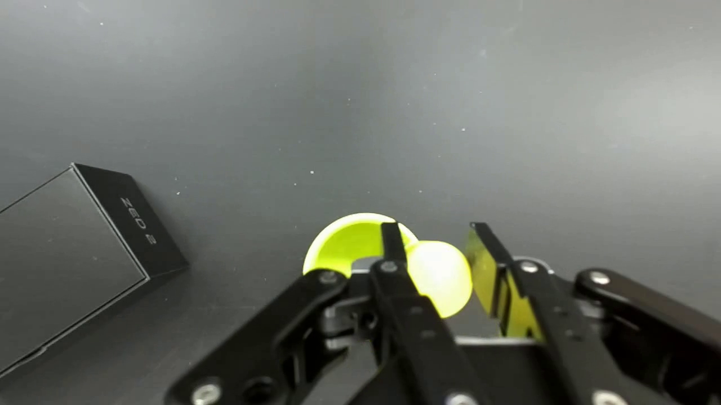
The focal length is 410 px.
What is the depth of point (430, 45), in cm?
38.2
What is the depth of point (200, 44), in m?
0.38
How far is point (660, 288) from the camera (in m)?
0.39
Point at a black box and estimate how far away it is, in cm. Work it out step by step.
Position in the image: (88, 246)
Opposite edges: (21, 198), (92, 317)
Size in the image = sqrt((92 - 21)^2 + (317 - 198)^2) = 139 px
Actual size ≈ 9.7 cm
Distance from the camera = focal length * actual size / size in the image = 410 * 9.7 / 139 = 28.6 cm
